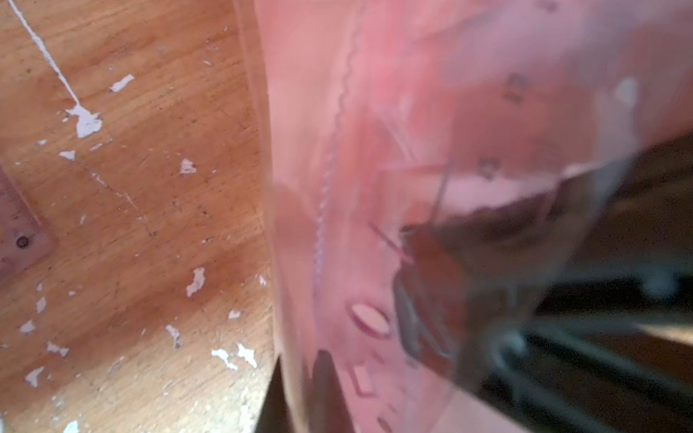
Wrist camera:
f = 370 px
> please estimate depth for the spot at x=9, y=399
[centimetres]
Around 13.2 centimetres.
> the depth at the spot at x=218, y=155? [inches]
I'd estimate 6.1 inches.
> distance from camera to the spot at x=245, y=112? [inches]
The depth is 6.3 inches.
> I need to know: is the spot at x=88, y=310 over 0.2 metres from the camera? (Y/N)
N
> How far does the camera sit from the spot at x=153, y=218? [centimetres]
Somewhere near 14.7 centimetres.
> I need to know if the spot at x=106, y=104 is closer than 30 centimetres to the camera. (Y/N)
Y
